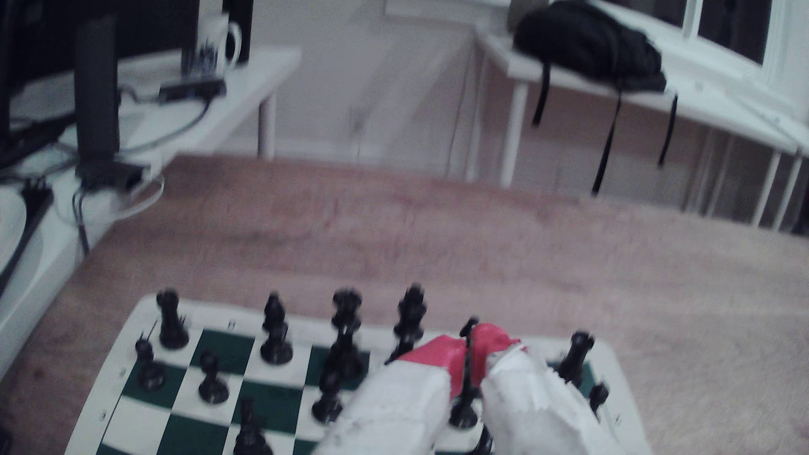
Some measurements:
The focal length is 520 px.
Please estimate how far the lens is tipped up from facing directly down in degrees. 61
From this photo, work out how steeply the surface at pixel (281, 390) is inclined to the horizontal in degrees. 0
